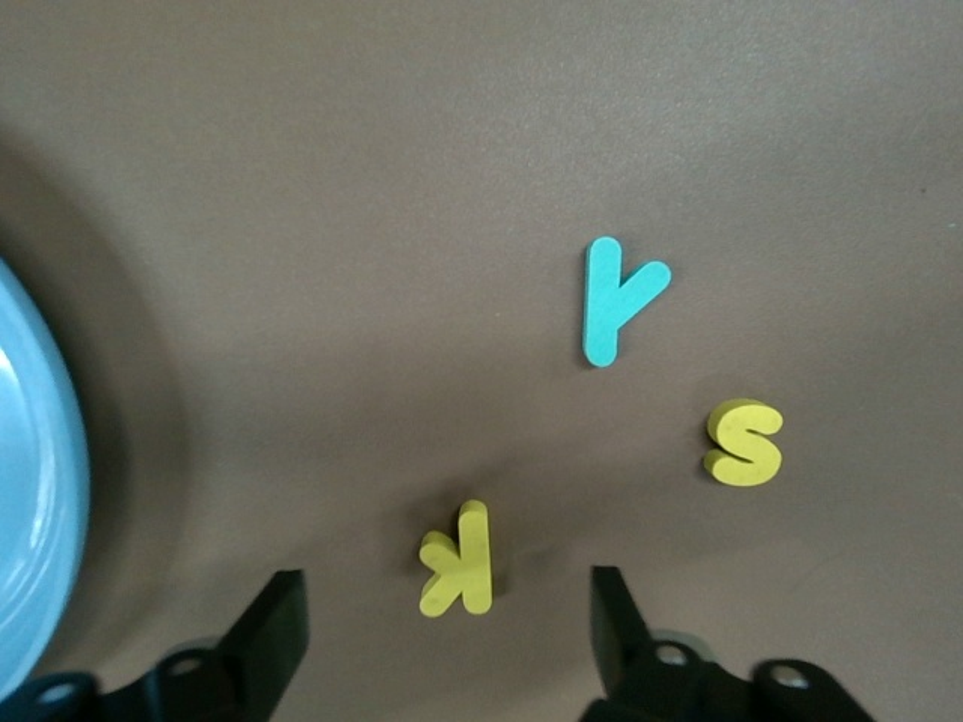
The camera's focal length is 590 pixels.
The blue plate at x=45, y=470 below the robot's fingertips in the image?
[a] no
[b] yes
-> a
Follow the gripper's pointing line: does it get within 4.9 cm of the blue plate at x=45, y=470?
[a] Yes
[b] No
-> b
